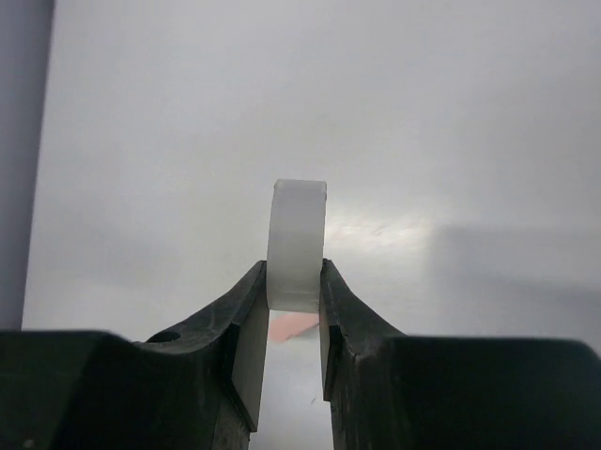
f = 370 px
checking depth order, the spot at pixel (48, 64) or the spot at pixel (136, 217) nearer the camera? The spot at pixel (136, 217).
Quick one: the spot at pixel (45, 51) nearer the lens than the spot at pixel (252, 43)? True or false? False.
How much distance separates the camera from the spot at pixel (128, 318)? In mm, please. Write numbers in words. Four hundred eighty-five millimetres.
Does the camera see the spot at pixel (415, 227) from a shorter distance than the spot at pixel (184, 186)? True or false? True.
